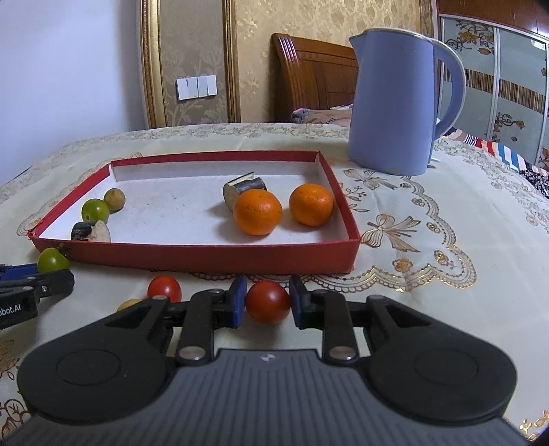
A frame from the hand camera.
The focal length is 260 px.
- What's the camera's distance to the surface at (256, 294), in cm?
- That's 12.5 centimeters.
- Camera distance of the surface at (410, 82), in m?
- I'd estimate 0.296 meters.
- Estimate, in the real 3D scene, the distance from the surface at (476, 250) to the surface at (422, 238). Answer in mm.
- That's roughly 69 millimeters.
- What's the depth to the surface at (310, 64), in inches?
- Depth: 45.2 inches.
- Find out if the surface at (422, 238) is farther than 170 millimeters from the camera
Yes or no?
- yes
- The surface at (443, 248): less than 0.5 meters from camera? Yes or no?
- yes
